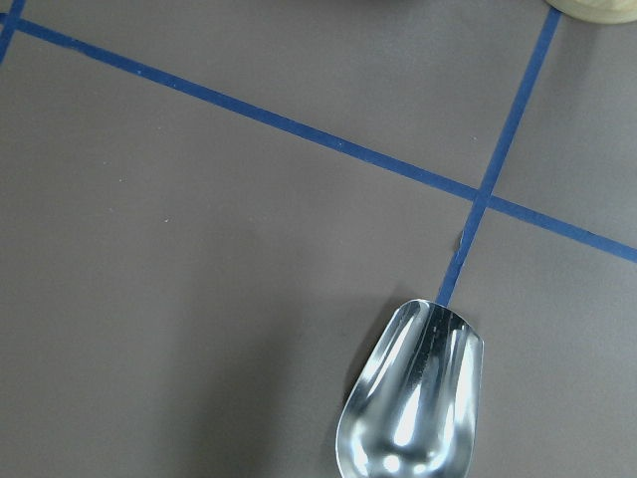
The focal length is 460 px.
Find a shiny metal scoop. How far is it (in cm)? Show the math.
Pixel: (410, 412)
Edges: (354, 385), (477, 398)
Span in the image = √((477 − 354)² + (398 − 385)²) = 124 px
Physical span ≈ 9.2 cm
Depth = focal length × physical span ÷ span in the image = 460 × 9.2 ÷ 124 = 34.1 cm
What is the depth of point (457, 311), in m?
0.358
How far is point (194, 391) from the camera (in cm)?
36.1
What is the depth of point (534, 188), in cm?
35.7
